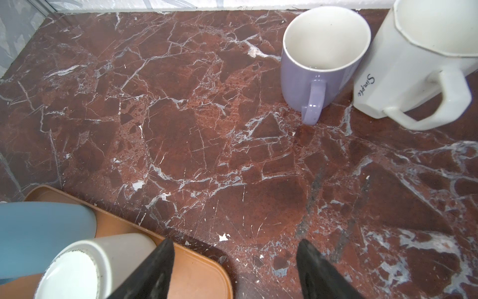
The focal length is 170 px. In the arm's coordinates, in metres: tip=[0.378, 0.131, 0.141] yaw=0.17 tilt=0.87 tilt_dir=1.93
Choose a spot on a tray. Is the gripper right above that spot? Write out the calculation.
Tray: at (200, 278)
Going straight down, the gripper lands at: (252, 233)
Error right in the picture ~ -0.067 m
Error up in the picture ~ -0.048 m
Picture right, in the arm's axes = (cos(yaw), sin(yaw)) = (cos(0.17), sin(0.17)) = (0.986, 0.169)
Picture up, in the arm's axes = (-sin(yaw), cos(yaw)) = (-0.169, 0.986)
Move = error right * picture right + error up * picture up = -0.067 * (0.986, 0.169) + (-0.048) * (-0.169, 0.986) = (-0.058, -0.059) m
New position = tip + move = (0.378, 0.131) + (-0.058, -0.059) = (0.320, 0.072) m
Distance to move = sqrt((-0.058)**2 + (-0.059)**2) = 0.083 m
Lined up (within 0.02 m)? 0.083 >= 0.02, so no
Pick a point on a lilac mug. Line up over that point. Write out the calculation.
Lilac mug: at (326, 41)
Going straight down, the gripper lands at: (252, 233)
Error right in the picture ~ 0.112 m
Error up in the picture ~ 0.217 m
Picture right, in the arm's axes = (cos(yaw), sin(yaw)) = (cos(0.17), sin(0.17)) = (0.986, 0.169)
Picture up, in the arm's axes = (-sin(yaw), cos(yaw)) = (-0.169, 0.986)
Move = error right * picture right + error up * picture up = 0.112 * (0.986, 0.169) + 0.217 * (-0.169, 0.986) = (0.074, 0.233) m
New position = tip + move = (0.378, 0.131) + (0.074, 0.233) = (0.452, 0.364) m
Distance to move = sqrt(0.074**2 + 0.233**2) = 0.244 m
Lined up before moving (within 0.02 m)? 0.244 >= 0.02, so no
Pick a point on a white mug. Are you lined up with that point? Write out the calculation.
White mug: at (420, 57)
Going straight down, the gripper lands at: (252, 233)
Error right in the picture ~ 0.152 m
Error up in the picture ~ 0.126 m
Picture right, in the arm's axes = (cos(yaw), sin(yaw)) = (cos(0.17), sin(0.17)) = (0.986, 0.169)
Picture up, in the arm's axes = (-sin(yaw), cos(yaw)) = (-0.169, 0.986)
Move = error right * picture right + error up * picture up = 0.152 * (0.986, 0.169) + 0.126 * (-0.169, 0.986) = (0.129, 0.150) m
New position = tip + move = (0.378, 0.131) + (0.129, 0.150) = (0.507, 0.281) m
Distance to move = sqrt(0.129**2 + 0.150**2) = 0.198 m
Lined up (within 0.02 m)? 0.198 >= 0.02, so no
